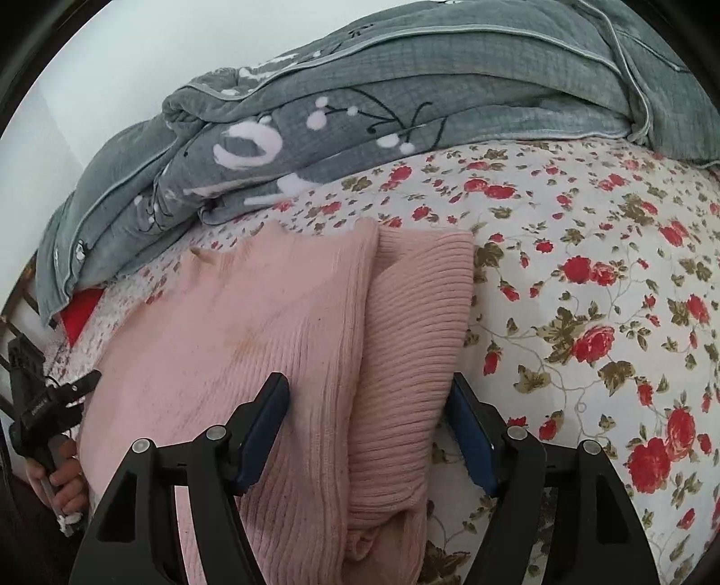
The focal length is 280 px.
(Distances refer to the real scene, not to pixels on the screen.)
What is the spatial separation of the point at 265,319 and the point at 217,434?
114mm

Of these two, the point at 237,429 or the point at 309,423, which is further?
the point at 309,423

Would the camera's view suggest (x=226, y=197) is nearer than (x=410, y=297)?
No

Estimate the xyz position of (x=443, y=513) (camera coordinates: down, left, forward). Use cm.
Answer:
(7.2, -2.7, 7.4)

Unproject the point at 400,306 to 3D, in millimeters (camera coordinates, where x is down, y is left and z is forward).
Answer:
(0, -16, 128)

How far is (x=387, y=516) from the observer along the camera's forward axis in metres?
0.076

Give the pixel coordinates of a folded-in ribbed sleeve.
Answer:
[414, 324]

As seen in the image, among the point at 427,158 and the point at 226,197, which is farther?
the point at 226,197

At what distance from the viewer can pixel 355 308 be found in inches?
5.08

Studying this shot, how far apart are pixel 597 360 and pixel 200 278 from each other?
0.319m

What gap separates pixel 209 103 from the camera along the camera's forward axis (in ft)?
0.856

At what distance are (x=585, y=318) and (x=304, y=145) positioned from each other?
29.2cm

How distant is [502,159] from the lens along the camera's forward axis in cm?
19.9

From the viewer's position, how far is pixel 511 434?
0.230 ft

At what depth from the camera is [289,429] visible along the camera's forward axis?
0.102 meters

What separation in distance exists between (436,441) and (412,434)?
0.012 metres

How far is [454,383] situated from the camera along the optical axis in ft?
0.330

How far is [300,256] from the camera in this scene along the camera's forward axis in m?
0.210
